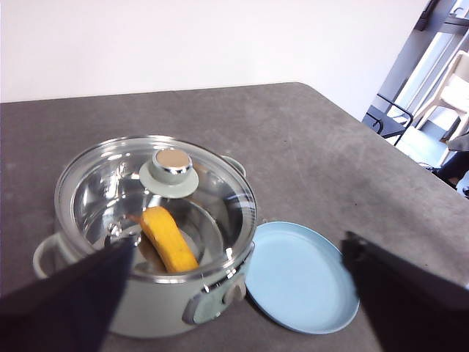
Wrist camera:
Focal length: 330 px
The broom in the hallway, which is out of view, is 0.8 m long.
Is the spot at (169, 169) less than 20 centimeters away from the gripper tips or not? no
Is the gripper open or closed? It is open.
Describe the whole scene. A shiny metal pot with some things in it stands on a dark tabletop, with light blue tableware beside it. Behind the table is a white wall, and part of a chair shows at the upper right.
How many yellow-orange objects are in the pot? There is one yellow-orange object in the pot.
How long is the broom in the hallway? 0.8 m
